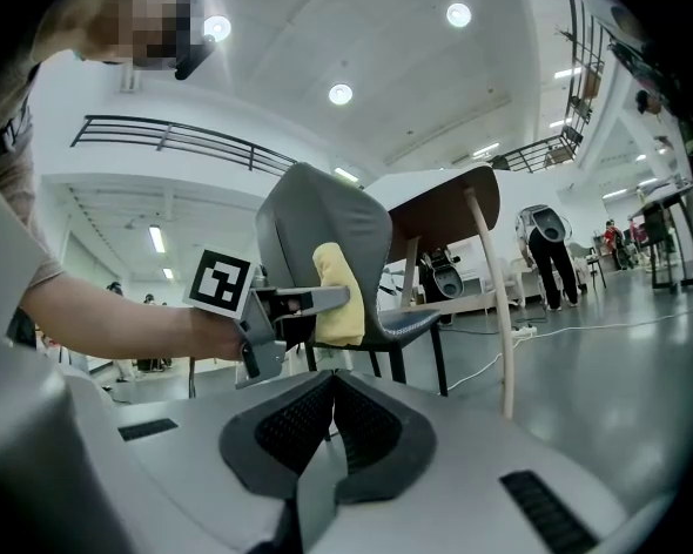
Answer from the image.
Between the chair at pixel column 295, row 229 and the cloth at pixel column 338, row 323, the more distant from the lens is the chair.
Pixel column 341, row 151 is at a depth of 4.7 metres.
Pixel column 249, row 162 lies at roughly 2.6 metres from the camera.
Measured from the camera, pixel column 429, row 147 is 5.9 metres away.
